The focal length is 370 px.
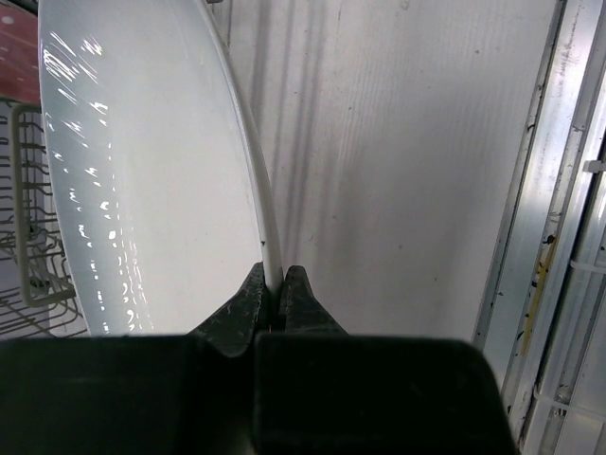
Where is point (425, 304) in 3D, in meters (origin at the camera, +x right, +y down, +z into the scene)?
(0.107, 0.061, 0.306)

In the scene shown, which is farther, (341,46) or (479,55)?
(341,46)

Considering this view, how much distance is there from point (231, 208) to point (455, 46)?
0.705ft

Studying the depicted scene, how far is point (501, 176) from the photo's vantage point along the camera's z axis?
0.26 metres

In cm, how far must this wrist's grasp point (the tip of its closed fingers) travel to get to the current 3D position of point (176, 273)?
8.9

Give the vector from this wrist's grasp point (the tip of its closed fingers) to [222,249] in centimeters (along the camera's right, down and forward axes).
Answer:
(-3.0, -0.8, 2.8)

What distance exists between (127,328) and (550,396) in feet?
0.99

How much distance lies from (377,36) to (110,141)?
218 mm

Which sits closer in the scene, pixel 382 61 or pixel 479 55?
pixel 479 55

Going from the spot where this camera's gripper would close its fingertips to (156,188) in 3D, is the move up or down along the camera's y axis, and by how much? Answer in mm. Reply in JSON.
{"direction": "up", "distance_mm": 40}

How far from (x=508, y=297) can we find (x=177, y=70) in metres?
0.27

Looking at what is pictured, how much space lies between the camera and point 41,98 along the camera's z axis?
0.20m

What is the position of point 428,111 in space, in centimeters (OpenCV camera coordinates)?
(10.2, -9.2, 28.4)

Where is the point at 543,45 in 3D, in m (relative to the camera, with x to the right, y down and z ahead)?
(0.162, -0.121, 0.240)

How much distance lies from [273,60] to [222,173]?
232 mm

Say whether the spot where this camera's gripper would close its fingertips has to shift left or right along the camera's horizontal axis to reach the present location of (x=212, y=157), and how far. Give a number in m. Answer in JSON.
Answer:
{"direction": "left", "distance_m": 0.033}

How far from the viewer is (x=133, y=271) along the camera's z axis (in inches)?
9.35

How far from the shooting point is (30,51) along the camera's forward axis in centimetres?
29.1

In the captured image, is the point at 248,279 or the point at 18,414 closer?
the point at 18,414

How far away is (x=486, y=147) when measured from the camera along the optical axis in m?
0.27

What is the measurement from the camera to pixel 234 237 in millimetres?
169

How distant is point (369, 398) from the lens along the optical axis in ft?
0.10

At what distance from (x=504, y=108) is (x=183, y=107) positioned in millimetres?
217

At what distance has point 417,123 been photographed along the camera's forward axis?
290 mm

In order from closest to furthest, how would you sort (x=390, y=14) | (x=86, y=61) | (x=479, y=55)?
(x=86, y=61), (x=479, y=55), (x=390, y=14)

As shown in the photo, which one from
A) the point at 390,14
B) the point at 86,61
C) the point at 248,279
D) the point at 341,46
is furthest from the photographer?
the point at 341,46

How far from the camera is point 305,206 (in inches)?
13.97
